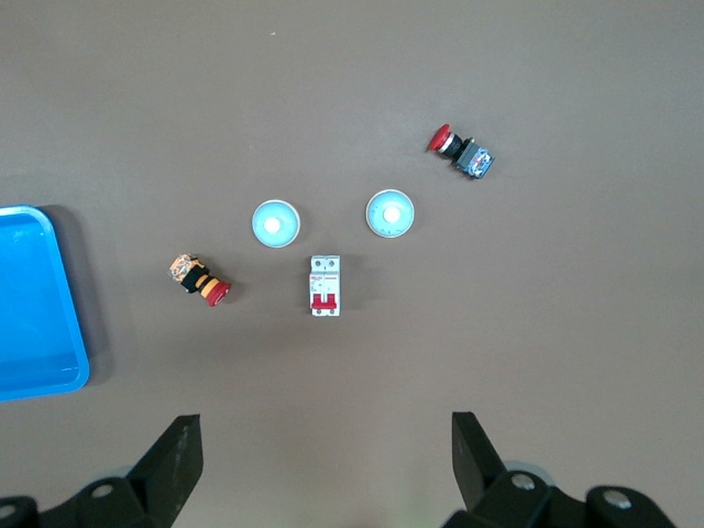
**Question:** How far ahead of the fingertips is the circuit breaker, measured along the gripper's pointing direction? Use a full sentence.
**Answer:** The along-axis distance from the fingertips to the circuit breaker works out to 0.389m.

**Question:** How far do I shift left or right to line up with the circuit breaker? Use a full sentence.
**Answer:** The lateral offset of the circuit breaker from the gripper fingertips is 0.025m to the left.

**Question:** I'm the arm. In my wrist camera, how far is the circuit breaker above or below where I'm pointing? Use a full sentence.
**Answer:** The tool-frame vertical offset from the gripper line to the circuit breaker comes out to 0.017m up.

